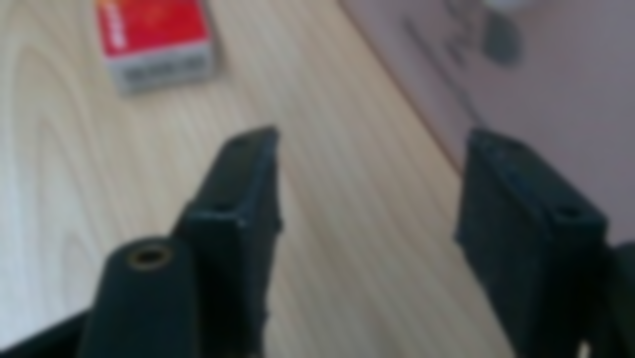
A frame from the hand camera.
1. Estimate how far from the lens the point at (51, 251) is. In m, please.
0.175 m
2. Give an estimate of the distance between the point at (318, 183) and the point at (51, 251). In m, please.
0.095 m
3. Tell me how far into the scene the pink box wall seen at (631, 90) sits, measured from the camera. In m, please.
0.133 m
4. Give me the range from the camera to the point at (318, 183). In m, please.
0.200 m
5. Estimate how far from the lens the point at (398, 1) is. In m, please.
0.198 m
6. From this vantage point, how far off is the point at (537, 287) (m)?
0.074 m
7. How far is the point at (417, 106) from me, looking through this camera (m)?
0.217 m
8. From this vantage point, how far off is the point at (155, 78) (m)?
0.203 m
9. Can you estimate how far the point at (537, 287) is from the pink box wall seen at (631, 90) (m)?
0.086 m
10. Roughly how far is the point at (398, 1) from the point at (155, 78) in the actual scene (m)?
0.099 m
